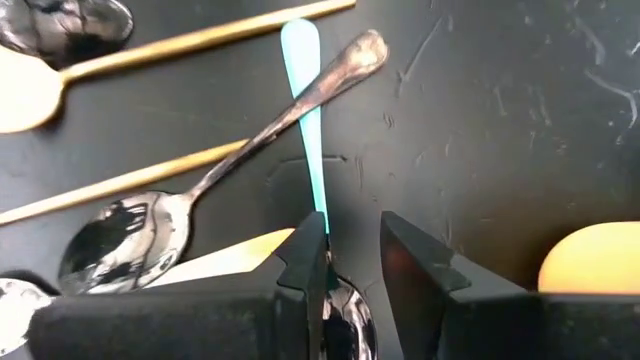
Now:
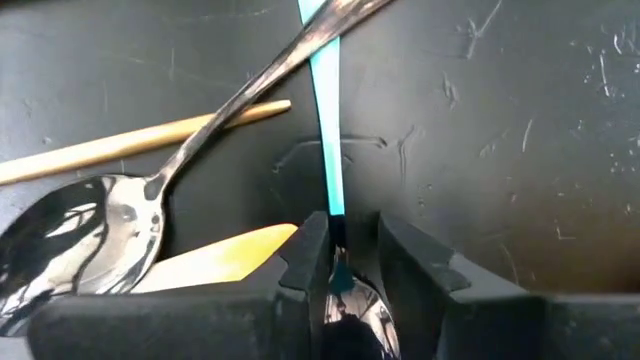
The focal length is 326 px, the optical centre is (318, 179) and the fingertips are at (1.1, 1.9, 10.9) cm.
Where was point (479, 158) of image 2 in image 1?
[416, 164]
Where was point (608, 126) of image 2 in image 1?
[510, 137]
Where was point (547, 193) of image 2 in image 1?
[467, 187]
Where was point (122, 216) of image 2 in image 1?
[164, 219]
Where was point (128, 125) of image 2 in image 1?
[161, 157]
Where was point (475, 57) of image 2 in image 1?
[405, 96]
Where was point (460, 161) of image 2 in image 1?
[402, 169]
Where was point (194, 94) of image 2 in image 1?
[210, 131]
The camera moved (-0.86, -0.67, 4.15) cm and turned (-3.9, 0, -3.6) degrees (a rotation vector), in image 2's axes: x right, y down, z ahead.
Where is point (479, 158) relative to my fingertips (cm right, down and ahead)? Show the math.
Match in image 1: (416, 164)
Lens distortion: small
Corrected for the turn = (416, 164) rotated by (3.9, 0, 3.6) degrees = (418, 148)
Disparity in x = 418 - 479 = -61 px
Pixels from centre = 418 - 318 = 100 px
Depth = (focal length × move right - pixels from centre × move ahead) / disparity = (326 × (-0.86) - 100 × 4.15) / (-61) = (-280.36 - 415) / (-61) = -695.36 / (-61) = 11.4 cm
Right of the camera = (x - centre x) × depth / focal length = (479 - 318) × 11.4 / 326 = 5.6 cm
Down from the camera = (y - centre y) × depth / focal length = (158 - 179) × 11.4 / 326 = -0.7 cm
Offset = (right, down, depth) - fingertips = (5.6, -0.7, 11.4) - (1.1, 1.9, 10.9) = (4.5, -2.6, 0.5) cm
Would the fingertips close on that exact spot? no
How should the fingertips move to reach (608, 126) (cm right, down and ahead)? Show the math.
Match in image 1: (510, 137)
Lens distortion: small
Corrected for the turn = (510, 137) rotated by (3.9, 0, 3.6) degrees = (515, 127)
Disparity in x = 515 - 608 = -93 px
Pixels from centre = 515 - 318 = 197 px
Depth = (focal length × move right - pixels from centre × move ahead) / disparity = (326 × (-0.86) - 197 × 4.15) / (-93) = (-280.36 - 817.55) / (-93) = -1097.91 / (-93) = 11.8 cm
Right of the camera = (x - centre x) × depth / focal length = (608 - 318) × 11.8 / 326 = 10.5 cm
Down from the camera = (y - centre y) × depth / focal length = (126 - 179) × 11.8 / 326 = -1.9 cm
Offset = (right, down, depth) - fingertips = (10.5, -1.9, 11.8) - (1.1, 1.9, 10.9) = (9.4, -3.8, 0.9) cm
Would the fingertips close on that exact spot? no
